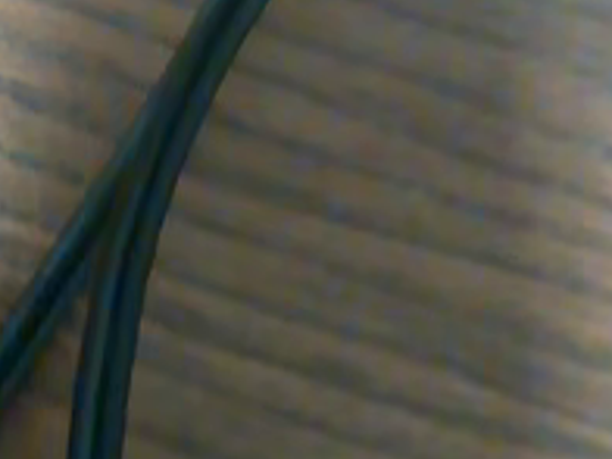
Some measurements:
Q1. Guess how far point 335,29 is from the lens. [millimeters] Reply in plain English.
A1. Looks like 115 mm.

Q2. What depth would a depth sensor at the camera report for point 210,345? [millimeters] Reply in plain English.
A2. The depth is 106 mm.

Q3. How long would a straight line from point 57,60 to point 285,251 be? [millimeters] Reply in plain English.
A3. I'd say 31 mm.

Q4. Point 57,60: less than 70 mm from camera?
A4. no

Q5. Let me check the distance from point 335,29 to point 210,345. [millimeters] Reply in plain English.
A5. It's about 37 mm.

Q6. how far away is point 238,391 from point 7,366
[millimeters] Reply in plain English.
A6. Roughly 24 mm.

